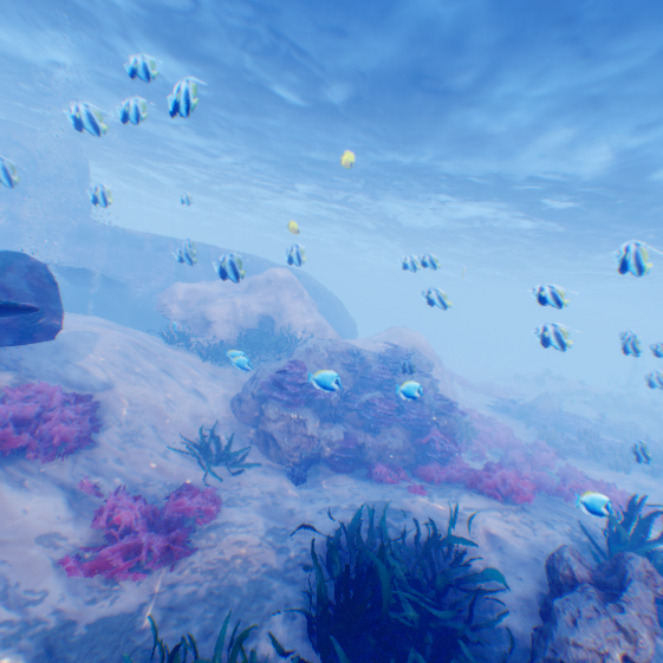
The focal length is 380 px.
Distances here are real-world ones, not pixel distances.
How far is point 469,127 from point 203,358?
1420 cm

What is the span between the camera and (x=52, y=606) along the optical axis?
4711 millimetres

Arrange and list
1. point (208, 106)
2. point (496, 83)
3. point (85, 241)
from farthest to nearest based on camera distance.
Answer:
point (85, 241) → point (208, 106) → point (496, 83)

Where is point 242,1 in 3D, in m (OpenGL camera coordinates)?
(-2.62, 9.64, -10.94)

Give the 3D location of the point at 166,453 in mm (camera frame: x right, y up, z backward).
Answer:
(-4071, -2984, -9088)

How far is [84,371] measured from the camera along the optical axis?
30.4ft

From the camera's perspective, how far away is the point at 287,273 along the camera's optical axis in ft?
66.7

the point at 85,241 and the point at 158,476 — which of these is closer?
the point at 158,476

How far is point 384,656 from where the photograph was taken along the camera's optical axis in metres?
4.69

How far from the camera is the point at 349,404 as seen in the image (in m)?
12.3

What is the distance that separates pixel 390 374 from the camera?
43.8ft

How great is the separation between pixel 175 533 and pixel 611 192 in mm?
23208

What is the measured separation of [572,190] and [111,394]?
2256 cm

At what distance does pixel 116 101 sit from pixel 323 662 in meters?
24.9

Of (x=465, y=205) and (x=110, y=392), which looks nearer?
(x=110, y=392)

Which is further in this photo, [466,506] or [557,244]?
[557,244]

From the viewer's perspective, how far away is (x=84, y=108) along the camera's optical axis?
267 inches

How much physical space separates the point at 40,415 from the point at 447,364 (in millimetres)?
42618

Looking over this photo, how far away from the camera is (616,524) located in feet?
24.3

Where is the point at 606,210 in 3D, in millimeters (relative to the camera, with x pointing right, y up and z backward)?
(15277, 6711, -21776)

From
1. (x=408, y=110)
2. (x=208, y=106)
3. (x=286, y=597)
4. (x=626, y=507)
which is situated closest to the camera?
(x=286, y=597)

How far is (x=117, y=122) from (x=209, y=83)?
10.7 m

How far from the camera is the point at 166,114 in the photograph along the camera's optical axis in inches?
788
